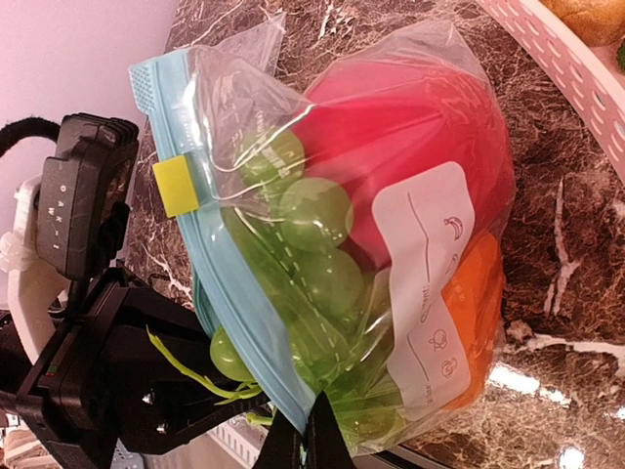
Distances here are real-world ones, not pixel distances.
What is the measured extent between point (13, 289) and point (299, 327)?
0.329 feet

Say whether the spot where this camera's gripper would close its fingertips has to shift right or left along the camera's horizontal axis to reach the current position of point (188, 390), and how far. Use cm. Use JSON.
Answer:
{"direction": "left", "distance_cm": 5.1}

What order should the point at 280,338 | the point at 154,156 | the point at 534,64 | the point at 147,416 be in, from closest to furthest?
the point at 280,338 → the point at 147,416 → the point at 534,64 → the point at 154,156

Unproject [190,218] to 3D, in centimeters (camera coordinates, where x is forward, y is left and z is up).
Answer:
(7.4, 2.6, 0.4)

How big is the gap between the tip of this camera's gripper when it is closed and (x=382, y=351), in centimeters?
2.9

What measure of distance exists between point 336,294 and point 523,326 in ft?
0.421

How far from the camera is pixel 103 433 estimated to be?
0.328ft

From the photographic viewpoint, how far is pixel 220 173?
0.247ft

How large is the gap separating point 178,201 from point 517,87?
19.0 centimetres

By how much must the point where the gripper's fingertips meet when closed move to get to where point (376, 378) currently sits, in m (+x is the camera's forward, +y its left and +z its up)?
(0.005, -0.023, 0.006)

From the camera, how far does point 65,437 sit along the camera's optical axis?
0.080 metres

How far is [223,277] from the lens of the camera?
0.236ft

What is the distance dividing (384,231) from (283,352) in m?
0.043

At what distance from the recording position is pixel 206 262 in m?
0.073

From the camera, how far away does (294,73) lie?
11.05 inches

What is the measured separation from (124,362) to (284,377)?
0.068 metres

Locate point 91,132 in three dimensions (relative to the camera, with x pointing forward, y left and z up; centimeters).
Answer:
(8.2, 6.2, 3.0)

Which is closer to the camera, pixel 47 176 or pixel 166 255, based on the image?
pixel 47 176

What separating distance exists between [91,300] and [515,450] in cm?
23.7

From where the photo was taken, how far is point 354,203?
0.090 m

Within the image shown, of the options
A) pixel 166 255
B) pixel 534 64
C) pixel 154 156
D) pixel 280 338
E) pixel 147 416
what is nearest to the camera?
pixel 280 338

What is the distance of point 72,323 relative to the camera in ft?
0.368

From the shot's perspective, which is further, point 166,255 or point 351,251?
point 166,255

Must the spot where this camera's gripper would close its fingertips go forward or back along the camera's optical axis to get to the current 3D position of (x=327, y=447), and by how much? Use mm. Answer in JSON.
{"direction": "back", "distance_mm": 30}

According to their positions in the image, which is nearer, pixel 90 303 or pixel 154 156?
pixel 90 303

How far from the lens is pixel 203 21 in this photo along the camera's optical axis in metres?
0.436

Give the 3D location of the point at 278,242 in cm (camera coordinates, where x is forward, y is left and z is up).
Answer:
(8.2, 0.6, -0.2)
